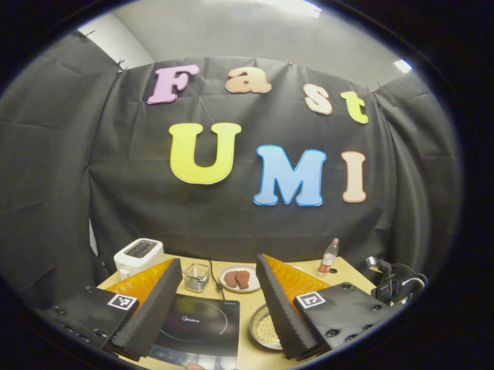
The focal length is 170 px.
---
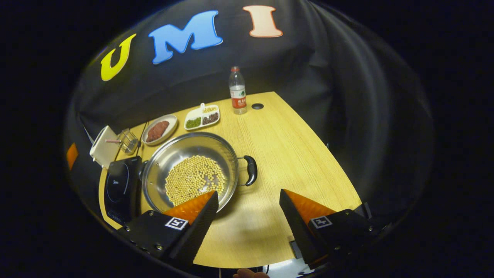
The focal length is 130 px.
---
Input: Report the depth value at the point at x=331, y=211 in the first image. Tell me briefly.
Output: About 72.6 cm from the camera.
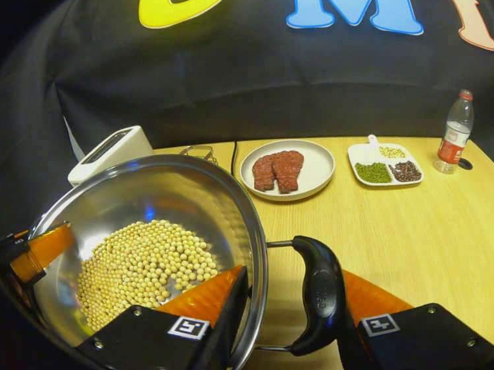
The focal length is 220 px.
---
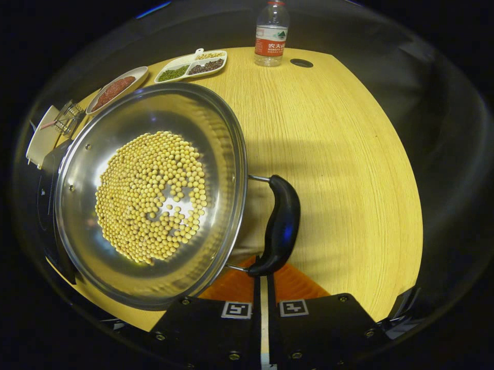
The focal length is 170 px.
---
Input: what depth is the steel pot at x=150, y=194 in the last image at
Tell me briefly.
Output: 18.1 cm, roughly.
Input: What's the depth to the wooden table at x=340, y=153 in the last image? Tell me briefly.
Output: 18.6 cm, roughly.
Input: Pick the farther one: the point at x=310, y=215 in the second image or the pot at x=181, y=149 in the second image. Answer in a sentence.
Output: The pot at x=181, y=149 in the second image is the more distant one.
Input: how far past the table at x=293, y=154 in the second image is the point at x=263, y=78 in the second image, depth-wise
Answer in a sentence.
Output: It's 24.5 cm deeper.
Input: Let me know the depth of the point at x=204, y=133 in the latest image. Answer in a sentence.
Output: The depth is 16.9 cm.
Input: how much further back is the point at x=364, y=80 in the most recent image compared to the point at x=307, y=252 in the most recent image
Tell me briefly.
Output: Something like 19.3 cm.
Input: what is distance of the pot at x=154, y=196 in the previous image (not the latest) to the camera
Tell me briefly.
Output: Close to 23.9 cm.
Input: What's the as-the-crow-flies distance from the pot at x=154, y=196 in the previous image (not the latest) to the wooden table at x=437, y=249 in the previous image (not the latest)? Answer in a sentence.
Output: It comes to 42.5 cm.
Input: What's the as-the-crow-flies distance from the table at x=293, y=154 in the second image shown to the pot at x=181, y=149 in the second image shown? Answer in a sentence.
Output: It comes to 33.8 cm.
